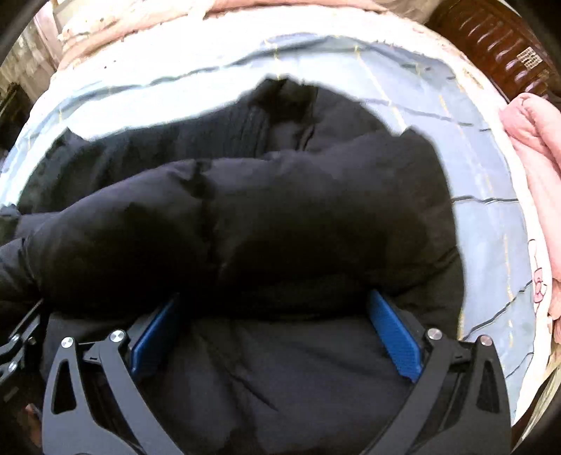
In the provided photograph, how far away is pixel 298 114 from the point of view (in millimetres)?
168

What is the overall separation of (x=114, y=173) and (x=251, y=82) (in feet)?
0.709

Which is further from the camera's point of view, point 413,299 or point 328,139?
point 328,139

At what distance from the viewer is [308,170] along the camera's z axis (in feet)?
0.299

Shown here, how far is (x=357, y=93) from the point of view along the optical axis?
24.8cm

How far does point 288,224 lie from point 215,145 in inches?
4.11

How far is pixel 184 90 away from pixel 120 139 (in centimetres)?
15.3

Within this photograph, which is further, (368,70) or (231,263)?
(368,70)

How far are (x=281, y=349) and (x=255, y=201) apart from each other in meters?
0.069

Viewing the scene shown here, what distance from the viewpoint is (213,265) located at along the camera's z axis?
91mm

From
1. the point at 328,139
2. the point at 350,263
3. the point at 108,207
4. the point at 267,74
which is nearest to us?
the point at 108,207

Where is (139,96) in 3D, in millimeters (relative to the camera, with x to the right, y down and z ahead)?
(-217, -207, 243)

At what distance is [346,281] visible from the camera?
0.097m

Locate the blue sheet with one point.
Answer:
(491, 217)

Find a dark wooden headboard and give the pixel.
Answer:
(498, 46)

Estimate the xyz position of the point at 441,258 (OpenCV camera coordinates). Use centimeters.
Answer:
(8.5, 1.6, 8.8)

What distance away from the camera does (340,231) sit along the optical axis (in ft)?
0.286

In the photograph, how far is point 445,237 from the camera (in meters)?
0.089

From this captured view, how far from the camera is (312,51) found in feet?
0.934
